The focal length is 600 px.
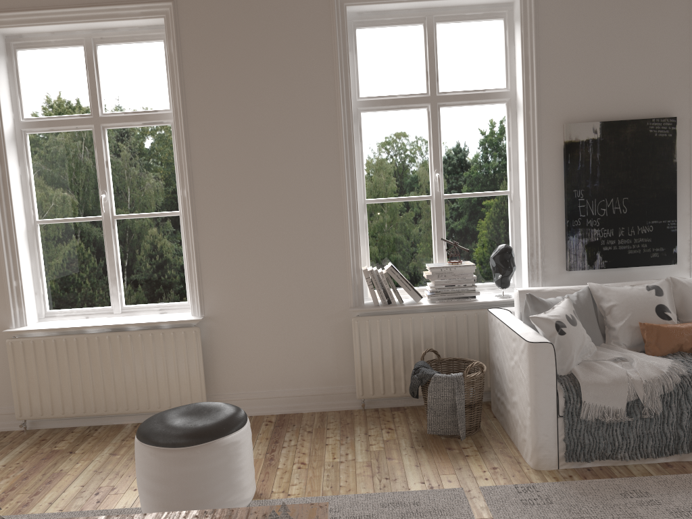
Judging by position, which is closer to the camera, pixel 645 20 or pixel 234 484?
pixel 234 484

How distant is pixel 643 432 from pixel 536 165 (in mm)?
1676

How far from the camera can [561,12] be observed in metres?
3.62

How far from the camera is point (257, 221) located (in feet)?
12.3

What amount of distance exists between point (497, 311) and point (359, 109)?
1.54m

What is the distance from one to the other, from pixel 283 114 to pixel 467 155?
1.22m

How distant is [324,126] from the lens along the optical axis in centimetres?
369

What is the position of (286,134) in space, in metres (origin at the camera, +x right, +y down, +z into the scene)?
(-0.36, -0.77, 3.69)

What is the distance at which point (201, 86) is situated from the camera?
12.0 ft

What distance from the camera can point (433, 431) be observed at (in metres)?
3.31

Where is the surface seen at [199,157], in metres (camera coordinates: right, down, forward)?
(-0.91, -0.63, 3.71)

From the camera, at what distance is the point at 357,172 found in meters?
3.89

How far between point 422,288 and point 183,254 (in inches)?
62.9

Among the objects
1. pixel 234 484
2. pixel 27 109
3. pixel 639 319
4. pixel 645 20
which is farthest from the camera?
pixel 27 109

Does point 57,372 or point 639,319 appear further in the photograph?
point 57,372

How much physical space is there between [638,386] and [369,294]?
5.67 feet

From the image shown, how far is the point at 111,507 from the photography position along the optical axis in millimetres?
2802

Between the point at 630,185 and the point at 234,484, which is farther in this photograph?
the point at 630,185

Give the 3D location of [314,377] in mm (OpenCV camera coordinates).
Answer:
(-202, 760, 3862)

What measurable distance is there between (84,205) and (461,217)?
2486 millimetres

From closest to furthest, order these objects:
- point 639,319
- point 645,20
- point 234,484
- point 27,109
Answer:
point 234,484 → point 639,319 → point 645,20 → point 27,109

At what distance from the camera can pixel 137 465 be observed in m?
2.60

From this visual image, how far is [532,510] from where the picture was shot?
2542 millimetres
